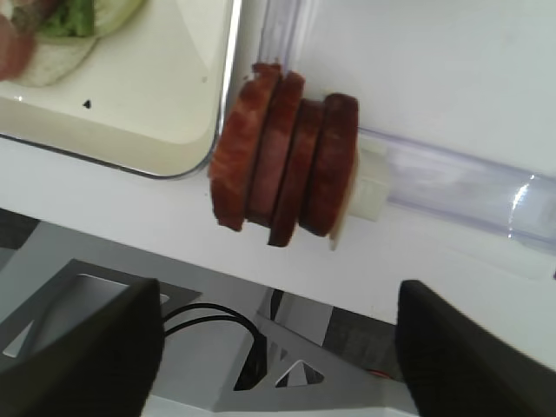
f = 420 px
**Q: fingertip offset to the tray near (153, 80) in gripper frame?
A: left 0.061 m / up 0.050 m / forward 0.116 m
B: right 0.061 m / down 0.050 m / forward 0.116 m
C: right 0.061 m / up 0.050 m / forward 0.116 m
D: left 0.061 m / down 0.050 m / forward 0.116 m**
A

**I need the offset from my fingertips to the meat patty near (230, 171) along my own left/right, up/down and forward/back axes.
A: left 0.016 m / down 0.030 m / forward 0.035 m
B: left 0.016 m / up 0.030 m / forward 0.035 m**
B

